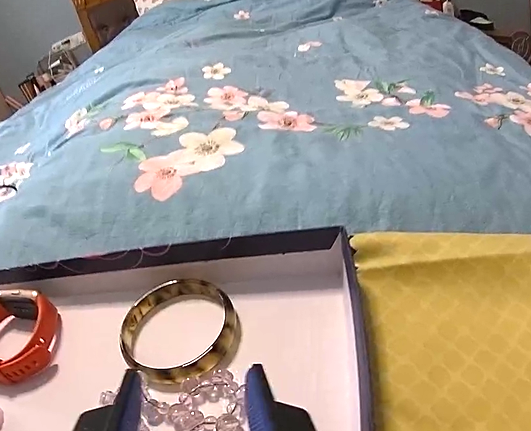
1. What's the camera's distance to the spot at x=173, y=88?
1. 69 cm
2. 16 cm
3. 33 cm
1
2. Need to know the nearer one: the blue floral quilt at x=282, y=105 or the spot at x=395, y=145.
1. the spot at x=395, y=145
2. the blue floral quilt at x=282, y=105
1
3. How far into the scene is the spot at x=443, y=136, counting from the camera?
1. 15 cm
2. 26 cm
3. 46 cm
3
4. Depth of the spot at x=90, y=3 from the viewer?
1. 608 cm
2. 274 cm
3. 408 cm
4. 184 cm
4
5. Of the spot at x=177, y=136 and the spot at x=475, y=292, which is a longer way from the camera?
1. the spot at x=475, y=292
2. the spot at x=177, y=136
2
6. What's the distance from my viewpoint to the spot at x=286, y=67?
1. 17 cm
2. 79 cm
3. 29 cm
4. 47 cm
2
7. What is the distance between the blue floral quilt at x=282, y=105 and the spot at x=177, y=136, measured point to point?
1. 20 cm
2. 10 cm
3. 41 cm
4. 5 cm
1
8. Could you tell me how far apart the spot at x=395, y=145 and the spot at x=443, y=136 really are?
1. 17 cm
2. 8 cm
2
